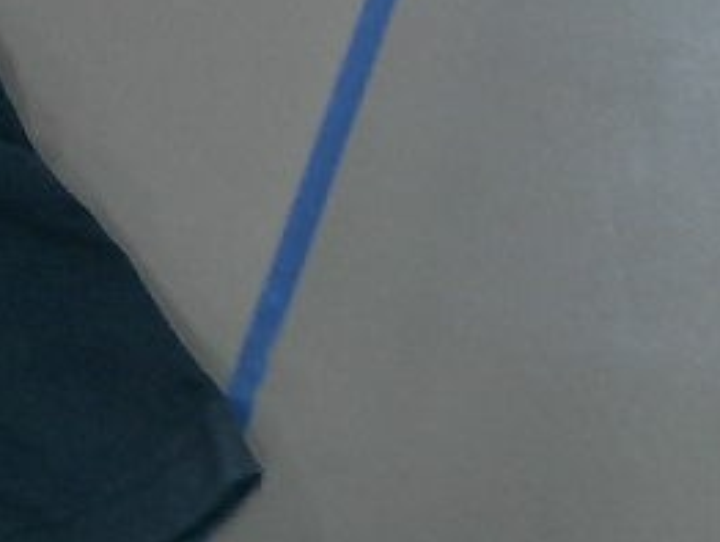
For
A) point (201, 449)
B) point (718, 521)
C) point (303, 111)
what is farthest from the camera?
point (303, 111)

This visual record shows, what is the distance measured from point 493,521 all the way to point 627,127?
0.429 feet

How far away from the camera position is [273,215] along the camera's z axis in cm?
40.6

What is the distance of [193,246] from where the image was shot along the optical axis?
407 mm

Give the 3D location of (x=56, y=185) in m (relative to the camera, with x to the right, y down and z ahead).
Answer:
(-0.094, -0.026, 0.415)

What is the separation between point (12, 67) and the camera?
0.43 metres

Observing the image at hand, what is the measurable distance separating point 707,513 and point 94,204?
0.697 feet

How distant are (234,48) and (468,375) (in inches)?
5.21

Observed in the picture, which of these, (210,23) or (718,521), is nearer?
(718,521)

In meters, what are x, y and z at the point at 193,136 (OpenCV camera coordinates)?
(-0.052, -0.043, 0.417)

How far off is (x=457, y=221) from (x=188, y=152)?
0.292 ft

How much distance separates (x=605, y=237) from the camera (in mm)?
389

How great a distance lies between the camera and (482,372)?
38.3cm

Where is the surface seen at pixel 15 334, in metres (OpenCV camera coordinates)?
(-0.104, 0.020, 0.406)

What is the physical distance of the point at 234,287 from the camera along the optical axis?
0.40 meters

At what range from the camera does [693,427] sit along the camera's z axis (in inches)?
14.56

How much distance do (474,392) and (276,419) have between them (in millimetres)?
60

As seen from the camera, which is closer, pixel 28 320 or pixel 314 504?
pixel 314 504

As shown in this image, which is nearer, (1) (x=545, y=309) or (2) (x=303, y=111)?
(1) (x=545, y=309)

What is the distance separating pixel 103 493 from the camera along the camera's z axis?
0.39 m

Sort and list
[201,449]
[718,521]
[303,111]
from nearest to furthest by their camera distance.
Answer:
[718,521] → [201,449] → [303,111]

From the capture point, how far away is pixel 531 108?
1.326 feet

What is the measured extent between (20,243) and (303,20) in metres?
0.11
